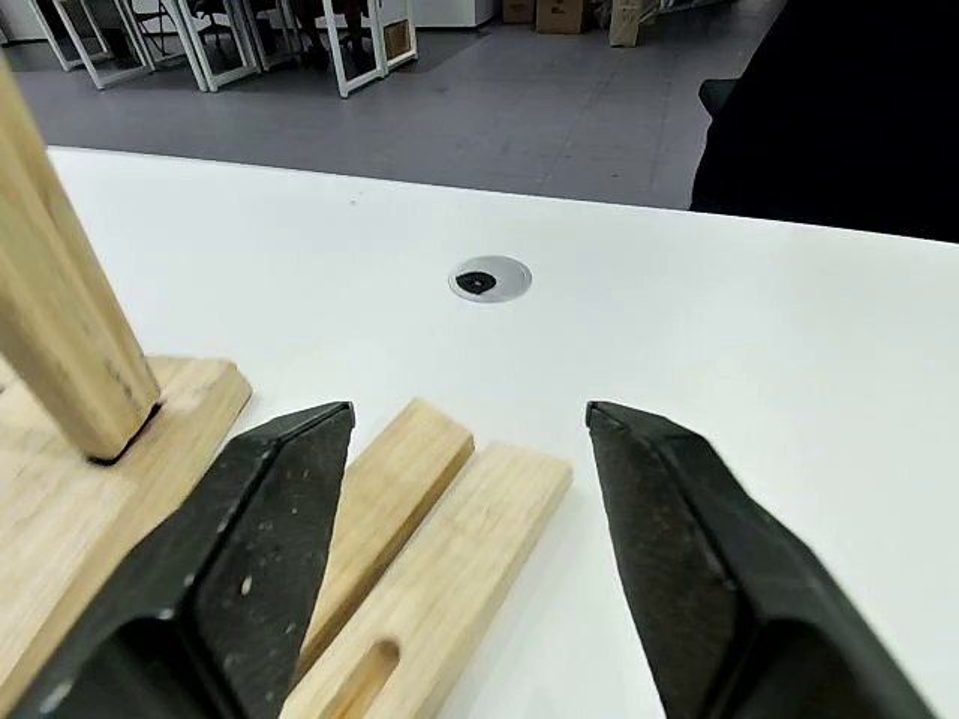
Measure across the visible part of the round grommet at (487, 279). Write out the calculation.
Actual span ≈ 5.7 cm
Edges: (450, 279), (531, 279)
Span in pixels = 531 − 450 = 81 px
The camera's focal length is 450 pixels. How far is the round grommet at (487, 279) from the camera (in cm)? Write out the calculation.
Distance from the camera = focal length × actual span ÷ span in pixels = 450 × 5.7 ÷ 81 = 31.7 cm
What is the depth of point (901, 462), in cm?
20.7
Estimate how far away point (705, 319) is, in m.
0.280
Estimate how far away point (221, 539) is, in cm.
5.6
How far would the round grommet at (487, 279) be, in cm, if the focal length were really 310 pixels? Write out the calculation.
Distance from the camera = focal length × actual span ÷ span in pixels = 310 × 5.7 ÷ 81 = 21.8 cm
